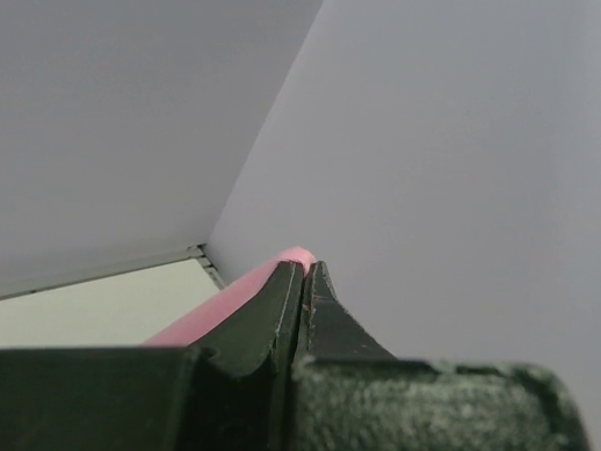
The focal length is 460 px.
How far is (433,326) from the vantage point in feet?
2.23

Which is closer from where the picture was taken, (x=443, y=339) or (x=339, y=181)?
(x=443, y=339)

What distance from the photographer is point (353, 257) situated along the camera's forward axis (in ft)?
2.50

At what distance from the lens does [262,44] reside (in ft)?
2.34

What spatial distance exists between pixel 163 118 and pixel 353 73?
0.992 ft

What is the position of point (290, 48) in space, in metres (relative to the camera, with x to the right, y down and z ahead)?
(-0.016, -0.298, 0.760)

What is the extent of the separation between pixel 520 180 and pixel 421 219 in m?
0.15

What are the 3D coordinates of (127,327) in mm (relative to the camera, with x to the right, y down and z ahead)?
(-279, 164, 749)

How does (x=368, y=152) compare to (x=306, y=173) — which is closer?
(x=368, y=152)

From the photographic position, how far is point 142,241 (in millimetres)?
857

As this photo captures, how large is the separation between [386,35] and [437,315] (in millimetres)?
427

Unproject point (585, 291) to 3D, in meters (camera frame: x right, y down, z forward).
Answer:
(0.351, 0.082, 0.544)

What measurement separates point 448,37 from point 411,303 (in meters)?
0.39

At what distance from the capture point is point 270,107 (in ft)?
2.73

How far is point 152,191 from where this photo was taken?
2.570 feet

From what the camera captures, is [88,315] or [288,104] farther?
[288,104]

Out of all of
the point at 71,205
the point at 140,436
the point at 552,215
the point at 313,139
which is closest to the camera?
the point at 140,436

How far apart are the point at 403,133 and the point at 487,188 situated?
15.0cm

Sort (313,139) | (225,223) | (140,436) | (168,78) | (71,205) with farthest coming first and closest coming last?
(225,223)
(313,139)
(71,205)
(168,78)
(140,436)

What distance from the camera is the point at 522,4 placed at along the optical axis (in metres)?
0.55

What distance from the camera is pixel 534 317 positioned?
586mm

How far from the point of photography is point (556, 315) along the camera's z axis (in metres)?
0.57

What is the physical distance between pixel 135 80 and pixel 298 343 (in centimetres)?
61.0
